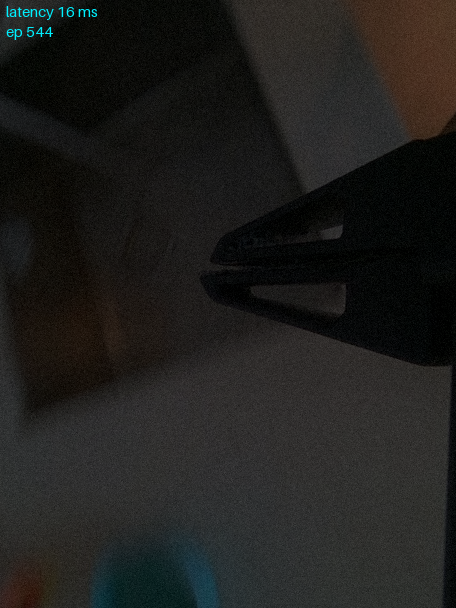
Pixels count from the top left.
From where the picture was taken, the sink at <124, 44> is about 65 cm away.
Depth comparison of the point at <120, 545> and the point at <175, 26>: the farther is the point at <175, 26>.
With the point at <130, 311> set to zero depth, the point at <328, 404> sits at -37 cm.
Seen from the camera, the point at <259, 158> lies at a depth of 69 cm.
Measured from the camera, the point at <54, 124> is 76 cm away.
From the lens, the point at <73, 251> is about 75 cm away.
